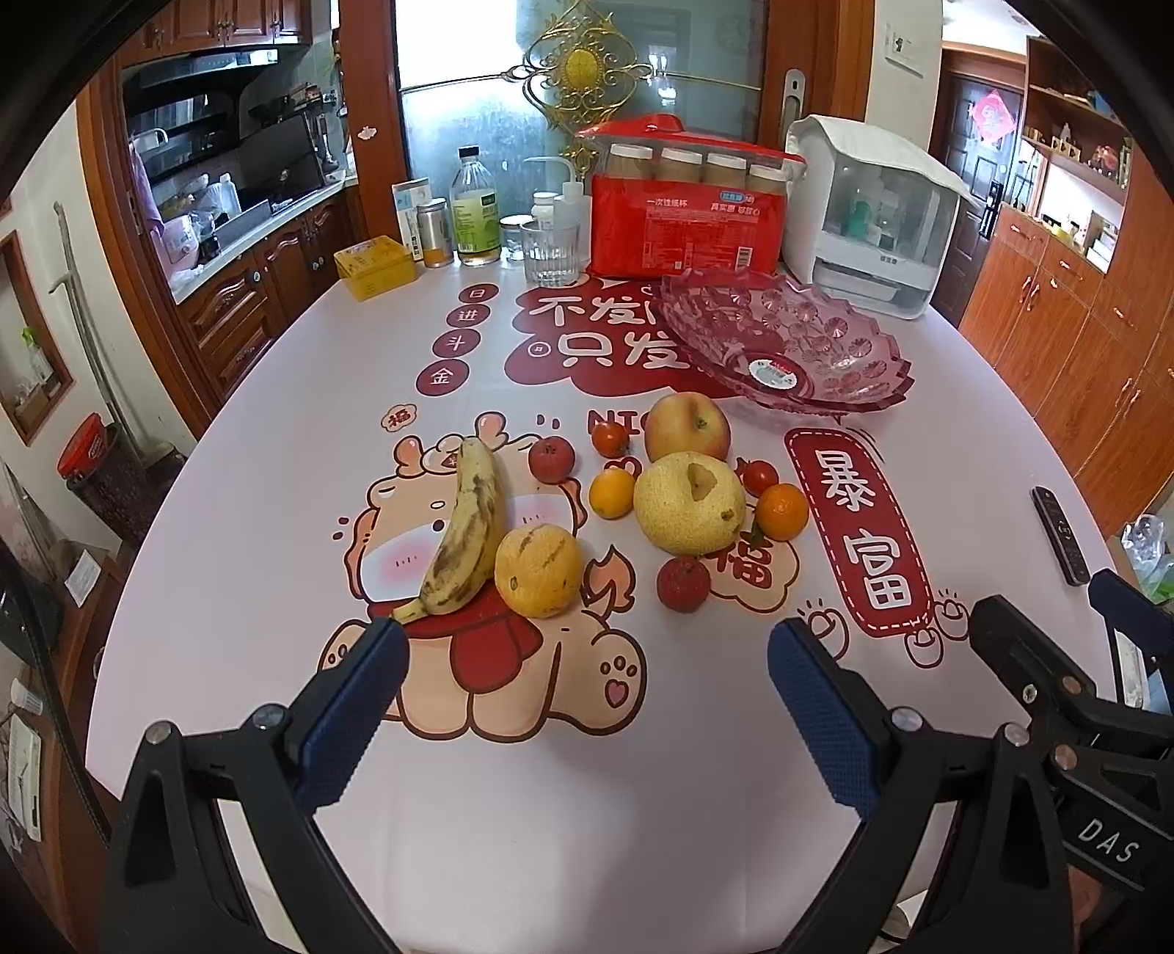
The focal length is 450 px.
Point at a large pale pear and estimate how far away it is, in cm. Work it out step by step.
Location: (688, 503)
Edges: (633, 504), (745, 504)
Size in the image = 745 - 633 = 112 px
True size ≈ 7.0 cm
Distance from the camera = focal length × true size / size in the image = 450 × 7.0 / 112 = 28.1 cm
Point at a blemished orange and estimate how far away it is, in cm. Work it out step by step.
Location: (538, 571)
Edges: (539, 522), (539, 618)
Size in the image = 618 - 522 = 96 px
True size ≈ 5.5 cm
Distance from the camera = focal length × true size / size in the image = 450 × 5.5 / 96 = 25.8 cm
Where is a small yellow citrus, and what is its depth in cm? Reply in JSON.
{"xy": [611, 494], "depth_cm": 30.6}
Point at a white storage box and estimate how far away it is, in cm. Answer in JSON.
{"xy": [874, 221], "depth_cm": 47.2}
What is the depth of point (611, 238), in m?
0.53
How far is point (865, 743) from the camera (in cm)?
6.0
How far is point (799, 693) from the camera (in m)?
0.09
